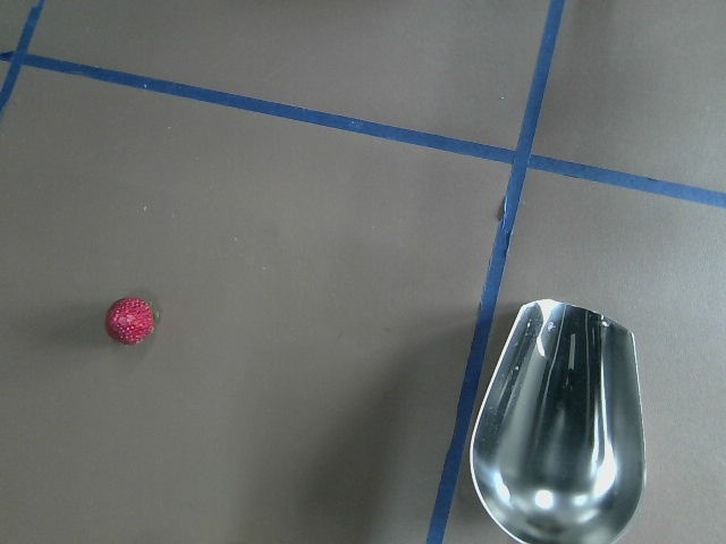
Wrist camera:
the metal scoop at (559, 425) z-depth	325 mm.
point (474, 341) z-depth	351 mm.
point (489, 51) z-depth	380 mm.
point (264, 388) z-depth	360 mm.
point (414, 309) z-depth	358 mm.
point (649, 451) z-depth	332 mm.
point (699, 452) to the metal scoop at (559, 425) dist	92 mm.
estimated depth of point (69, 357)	376 mm.
